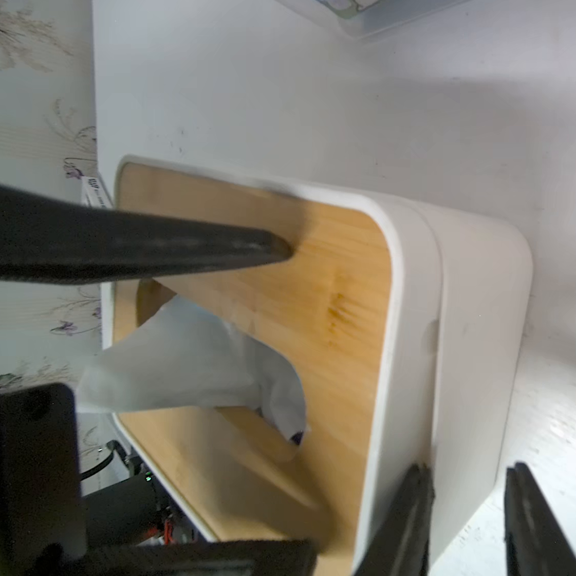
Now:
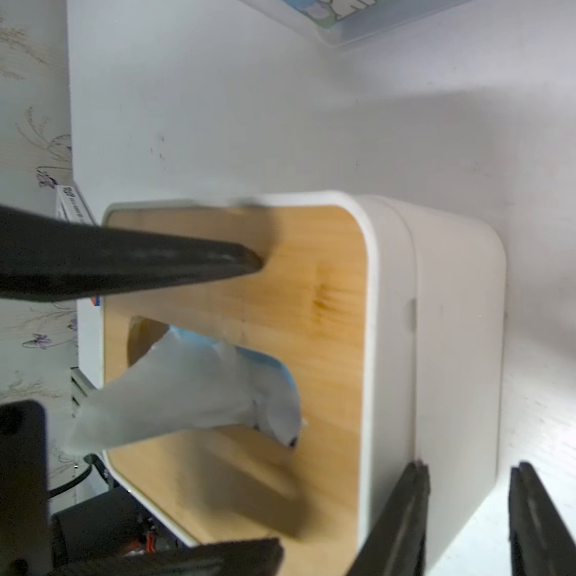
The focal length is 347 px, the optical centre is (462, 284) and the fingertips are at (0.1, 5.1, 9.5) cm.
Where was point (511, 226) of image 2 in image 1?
[540, 232]
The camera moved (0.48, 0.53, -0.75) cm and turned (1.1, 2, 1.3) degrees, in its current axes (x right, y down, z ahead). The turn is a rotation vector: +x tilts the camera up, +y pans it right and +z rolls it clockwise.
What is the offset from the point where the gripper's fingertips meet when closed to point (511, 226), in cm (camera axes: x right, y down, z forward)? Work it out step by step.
Match in image 1: (540, 232)
Lens distortion: small
With the camera's turn undone = (540, 232) rotated by (-1.1, -2, -1.3) degrees = (526, 238)
Parallax in x = 526 − 511 = 15 px
Pixels from centre = 526 − 462 = 64 px
Depth = (focal length × move right − pixels from centre × move ahead) ÷ parallax = (347 × 0.48 − 64 × (-0.75)) ÷ 15 = (166.56 − (-48)) ÷ 15 = 214.56 ÷ 15 = 14.3 cm
Right of the camera ≈ 2.0 cm
Down from the camera ≈ -2.2 cm
From the fingertips = (right, down, depth) − fingertips = (2.0, -2.2, 14.3) − (0.1, 5.1, 9.5) = (1.9, -7.3, 4.8) cm
Is that point where the fingertips would close? no
